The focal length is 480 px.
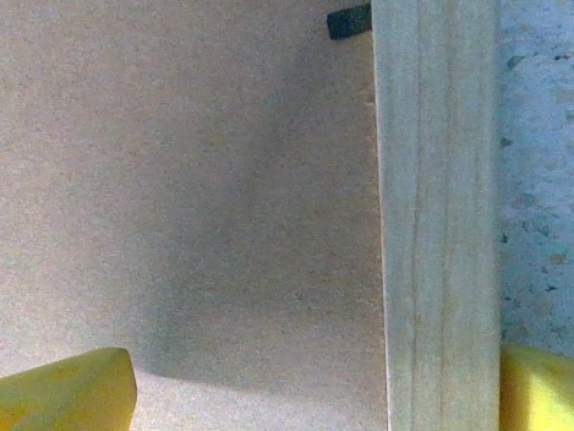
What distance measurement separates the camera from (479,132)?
0.081 metres

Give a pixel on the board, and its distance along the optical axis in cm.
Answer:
(152,140), 10.8 cm

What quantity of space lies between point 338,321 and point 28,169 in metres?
0.082

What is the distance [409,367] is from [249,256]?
41 millimetres

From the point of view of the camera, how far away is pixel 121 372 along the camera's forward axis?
9.1cm

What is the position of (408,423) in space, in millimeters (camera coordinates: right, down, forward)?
(22, 38, 90)

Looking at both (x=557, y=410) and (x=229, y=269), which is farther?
(x=229, y=269)

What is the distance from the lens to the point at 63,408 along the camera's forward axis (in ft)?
0.232

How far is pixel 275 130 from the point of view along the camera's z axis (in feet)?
0.334

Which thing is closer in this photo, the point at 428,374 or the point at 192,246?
the point at 428,374

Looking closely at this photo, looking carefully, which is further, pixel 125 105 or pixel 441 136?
pixel 125 105

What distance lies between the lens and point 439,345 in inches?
3.42

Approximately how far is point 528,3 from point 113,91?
87mm

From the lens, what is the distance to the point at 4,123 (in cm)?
11.6

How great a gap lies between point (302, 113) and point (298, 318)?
45 mm

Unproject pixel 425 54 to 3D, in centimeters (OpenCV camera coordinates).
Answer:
(2.4, -2.8, 8.2)

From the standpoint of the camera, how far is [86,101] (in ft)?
0.360

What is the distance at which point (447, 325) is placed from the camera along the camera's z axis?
8.6 centimetres
